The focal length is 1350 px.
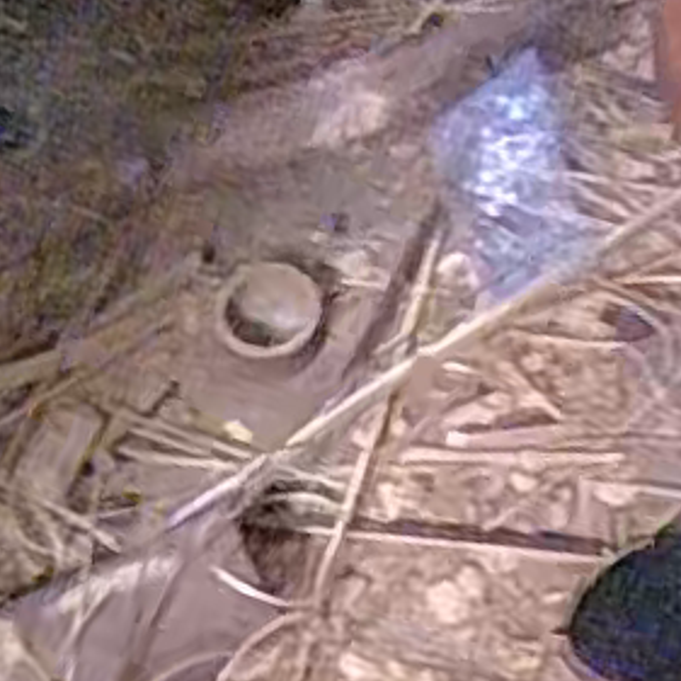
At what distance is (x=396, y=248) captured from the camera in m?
0.809

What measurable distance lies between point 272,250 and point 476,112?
14.8 cm

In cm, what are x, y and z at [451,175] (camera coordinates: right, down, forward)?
(6.7, -10.0, 81.2)

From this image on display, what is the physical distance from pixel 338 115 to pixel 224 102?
0.262 feet

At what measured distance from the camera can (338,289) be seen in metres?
0.807

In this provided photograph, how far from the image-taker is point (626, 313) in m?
0.771

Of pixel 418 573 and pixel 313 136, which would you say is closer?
pixel 418 573

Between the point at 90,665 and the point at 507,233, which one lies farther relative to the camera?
the point at 507,233

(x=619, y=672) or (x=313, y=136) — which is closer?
(x=619, y=672)

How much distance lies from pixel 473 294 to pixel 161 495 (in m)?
0.212

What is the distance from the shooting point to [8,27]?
2.923 ft

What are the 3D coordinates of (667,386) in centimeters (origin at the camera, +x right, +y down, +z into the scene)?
(18.3, 2.6, 75.4)

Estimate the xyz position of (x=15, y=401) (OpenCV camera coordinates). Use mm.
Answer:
(-186, 34, 779)

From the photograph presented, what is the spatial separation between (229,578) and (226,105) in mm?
310

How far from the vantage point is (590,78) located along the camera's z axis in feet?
2.701

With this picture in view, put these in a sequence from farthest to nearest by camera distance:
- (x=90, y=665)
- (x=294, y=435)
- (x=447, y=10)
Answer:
(x=447, y=10), (x=294, y=435), (x=90, y=665)

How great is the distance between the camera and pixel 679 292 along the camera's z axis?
2.543ft

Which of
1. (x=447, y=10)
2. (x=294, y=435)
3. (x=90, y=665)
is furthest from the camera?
(x=447, y=10)

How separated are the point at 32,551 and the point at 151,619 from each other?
107 mm

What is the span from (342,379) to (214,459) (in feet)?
0.284

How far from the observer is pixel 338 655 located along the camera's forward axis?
722mm

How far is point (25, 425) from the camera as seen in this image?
2.535 feet

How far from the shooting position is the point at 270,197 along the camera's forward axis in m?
0.821
